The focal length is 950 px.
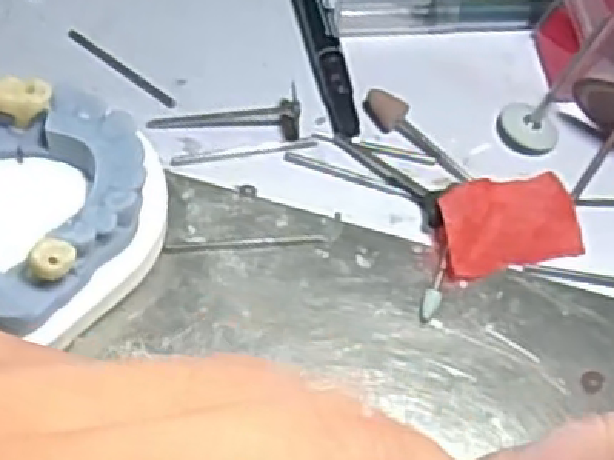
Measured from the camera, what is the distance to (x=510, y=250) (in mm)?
270

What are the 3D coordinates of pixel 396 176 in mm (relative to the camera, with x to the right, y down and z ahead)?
(27, -16, 286)

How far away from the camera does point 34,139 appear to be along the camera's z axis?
25.9 cm

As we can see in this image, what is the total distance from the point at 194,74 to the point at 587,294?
5.36 inches

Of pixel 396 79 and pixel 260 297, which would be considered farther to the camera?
pixel 396 79

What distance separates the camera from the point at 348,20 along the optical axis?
30.7 cm

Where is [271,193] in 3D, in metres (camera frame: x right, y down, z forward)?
(-0.010, -0.011, 0.278)

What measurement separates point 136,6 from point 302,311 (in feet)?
0.400

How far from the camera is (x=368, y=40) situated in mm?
306

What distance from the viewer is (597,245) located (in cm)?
27.7

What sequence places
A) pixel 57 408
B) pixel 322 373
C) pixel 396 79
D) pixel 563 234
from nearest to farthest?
1. pixel 57 408
2. pixel 322 373
3. pixel 563 234
4. pixel 396 79

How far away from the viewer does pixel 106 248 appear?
0.242 meters

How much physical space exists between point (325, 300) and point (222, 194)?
45mm

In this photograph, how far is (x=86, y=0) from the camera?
1.014 ft

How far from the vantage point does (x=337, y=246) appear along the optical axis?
269 mm

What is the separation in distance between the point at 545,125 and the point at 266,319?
11.0cm

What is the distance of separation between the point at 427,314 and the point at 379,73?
85mm

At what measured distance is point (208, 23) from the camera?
0.311 metres

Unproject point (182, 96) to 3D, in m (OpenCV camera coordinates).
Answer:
(-0.038, -0.041, 0.293)

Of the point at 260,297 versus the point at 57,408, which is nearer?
the point at 57,408

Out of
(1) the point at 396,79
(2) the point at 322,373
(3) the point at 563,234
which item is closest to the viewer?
(2) the point at 322,373

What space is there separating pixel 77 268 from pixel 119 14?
0.107 meters

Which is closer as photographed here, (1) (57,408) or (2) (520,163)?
(1) (57,408)
